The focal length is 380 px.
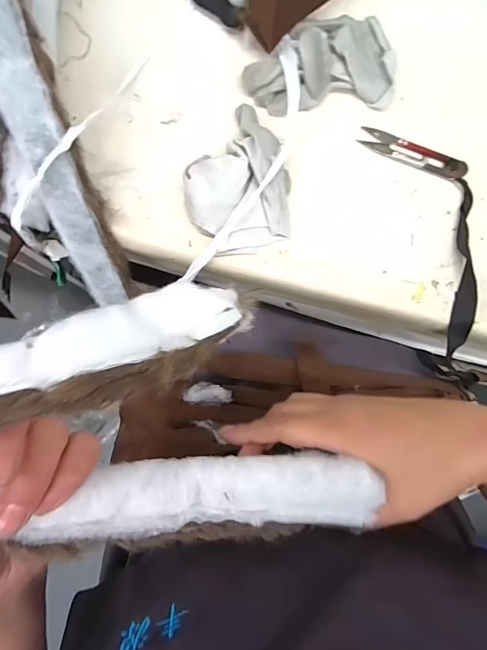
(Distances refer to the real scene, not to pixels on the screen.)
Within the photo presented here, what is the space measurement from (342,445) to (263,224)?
187 millimetres

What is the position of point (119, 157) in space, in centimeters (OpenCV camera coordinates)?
(-10.7, -14.5, 32.3)

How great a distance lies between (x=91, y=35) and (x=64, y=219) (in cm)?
17.9

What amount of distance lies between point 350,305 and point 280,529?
191 millimetres

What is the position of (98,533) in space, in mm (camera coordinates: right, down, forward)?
(-71, 103, 185)

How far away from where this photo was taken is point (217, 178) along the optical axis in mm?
298

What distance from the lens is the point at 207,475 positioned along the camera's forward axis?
0.203m

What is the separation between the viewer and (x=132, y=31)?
0.340 metres

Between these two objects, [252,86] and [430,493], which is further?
[252,86]

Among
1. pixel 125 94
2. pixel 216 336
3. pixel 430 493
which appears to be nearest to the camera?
pixel 216 336

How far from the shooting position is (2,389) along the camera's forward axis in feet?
0.435

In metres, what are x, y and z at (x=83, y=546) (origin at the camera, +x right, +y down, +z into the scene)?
(-0.077, 0.107, 0.181)

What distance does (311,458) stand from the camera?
0.704ft

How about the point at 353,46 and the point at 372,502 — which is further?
the point at 353,46

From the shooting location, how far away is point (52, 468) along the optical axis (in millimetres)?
171

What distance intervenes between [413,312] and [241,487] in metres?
0.214

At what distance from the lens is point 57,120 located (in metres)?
0.258

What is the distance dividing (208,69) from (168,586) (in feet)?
1.312

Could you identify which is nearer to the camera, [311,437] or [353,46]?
[311,437]

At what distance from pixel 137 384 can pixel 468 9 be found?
578 mm

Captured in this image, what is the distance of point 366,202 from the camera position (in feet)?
1.102

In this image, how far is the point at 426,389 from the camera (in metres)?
0.421

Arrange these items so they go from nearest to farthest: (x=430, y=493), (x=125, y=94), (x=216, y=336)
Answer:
(x=216, y=336), (x=430, y=493), (x=125, y=94)
